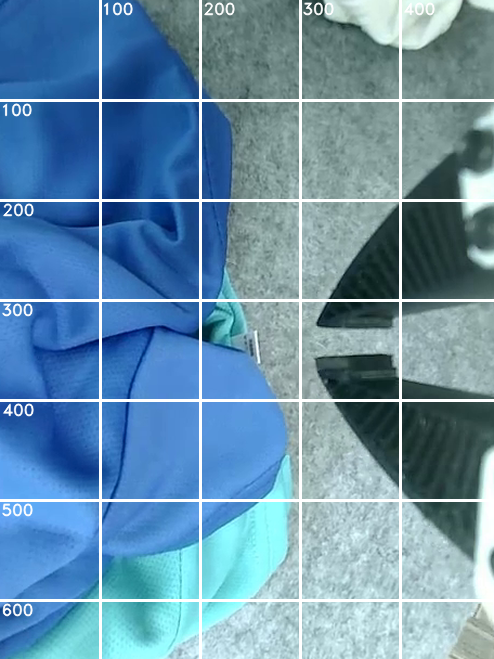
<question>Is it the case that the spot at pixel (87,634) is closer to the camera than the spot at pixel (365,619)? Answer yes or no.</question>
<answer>Yes</answer>
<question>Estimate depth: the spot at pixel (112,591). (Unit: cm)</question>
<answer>15.1 cm</answer>
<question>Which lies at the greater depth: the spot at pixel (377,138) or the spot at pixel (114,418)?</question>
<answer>The spot at pixel (377,138)</answer>
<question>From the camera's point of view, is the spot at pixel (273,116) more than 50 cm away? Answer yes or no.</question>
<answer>No</answer>
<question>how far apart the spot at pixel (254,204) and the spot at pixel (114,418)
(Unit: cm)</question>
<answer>12.0 cm</answer>
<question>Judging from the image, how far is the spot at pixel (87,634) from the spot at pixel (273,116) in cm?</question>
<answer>20.7 cm</answer>
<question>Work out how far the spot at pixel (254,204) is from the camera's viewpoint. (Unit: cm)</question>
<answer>21.7 cm</answer>
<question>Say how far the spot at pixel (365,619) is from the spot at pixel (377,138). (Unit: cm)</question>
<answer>23.1 cm</answer>
